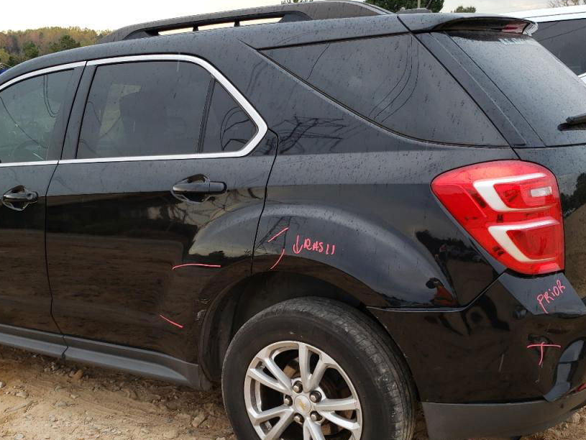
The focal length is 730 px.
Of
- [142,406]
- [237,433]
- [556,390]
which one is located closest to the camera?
[556,390]

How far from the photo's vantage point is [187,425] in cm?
350

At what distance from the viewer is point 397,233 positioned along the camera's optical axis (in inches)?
98.6

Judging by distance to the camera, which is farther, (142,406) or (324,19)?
(142,406)

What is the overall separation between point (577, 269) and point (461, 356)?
50cm

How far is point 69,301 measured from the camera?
11.2 feet

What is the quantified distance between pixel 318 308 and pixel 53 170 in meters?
1.57

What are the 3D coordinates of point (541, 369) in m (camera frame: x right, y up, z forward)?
(0.81, -0.49, 2.43)

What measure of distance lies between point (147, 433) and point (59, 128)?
5.09 ft

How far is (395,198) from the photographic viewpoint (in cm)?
252

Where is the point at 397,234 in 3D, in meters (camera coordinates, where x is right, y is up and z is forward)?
(0.35, -0.05, 2.50)

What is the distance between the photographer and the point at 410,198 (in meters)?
2.49

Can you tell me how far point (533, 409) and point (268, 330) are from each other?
961 millimetres

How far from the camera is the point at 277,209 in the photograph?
2753 millimetres

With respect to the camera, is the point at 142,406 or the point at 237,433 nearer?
the point at 237,433

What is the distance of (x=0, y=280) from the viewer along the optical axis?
3.65m

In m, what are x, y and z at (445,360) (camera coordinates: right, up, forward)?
(0.51, -0.48, 2.49)

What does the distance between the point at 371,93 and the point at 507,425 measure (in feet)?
4.12

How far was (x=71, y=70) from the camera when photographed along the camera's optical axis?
3.57m

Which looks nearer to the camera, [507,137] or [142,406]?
[507,137]

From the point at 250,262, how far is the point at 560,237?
1091 millimetres

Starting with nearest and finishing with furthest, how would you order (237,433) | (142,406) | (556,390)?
(556,390), (237,433), (142,406)

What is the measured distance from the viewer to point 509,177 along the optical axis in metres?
2.41
